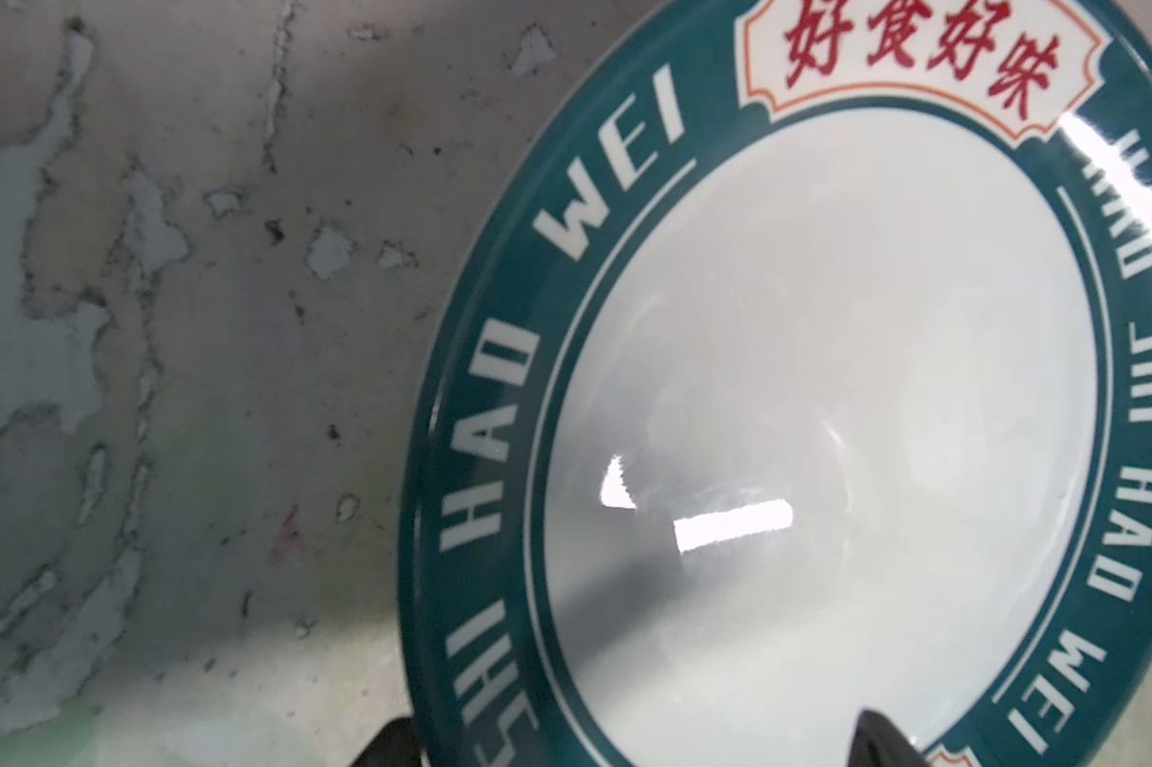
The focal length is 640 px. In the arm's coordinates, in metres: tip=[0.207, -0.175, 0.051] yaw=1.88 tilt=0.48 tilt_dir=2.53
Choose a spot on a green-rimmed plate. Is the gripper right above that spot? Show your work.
Green-rimmed plate: pixel (818, 427)
Where the gripper would land: (575, 655)
Error right in the picture ≈ 0.057 m
Error up in the picture ≈ 0.031 m
Picture right, in the arm's axes = (cos(yaw), sin(yaw)) = (cos(1.88), sin(1.88)) = (-0.304, 0.953)
Picture up, in the arm's axes = (-sin(yaw), cos(yaw)) = (-0.953, -0.304)
Move = error right × picture right + error up × picture up = 0.057 × (-0.304, 0.953) + 0.031 × (-0.953, -0.304) = (-0.047, 0.045) m
Target = tip + move = (0.207, -0.175) + (-0.047, 0.045) = (0.160, -0.130) m
Distance to move = √((-0.047)² + 0.045²) = 0.065 m
Lined up (within 0.02 m)? 0.065 ≥ 0.02, so no
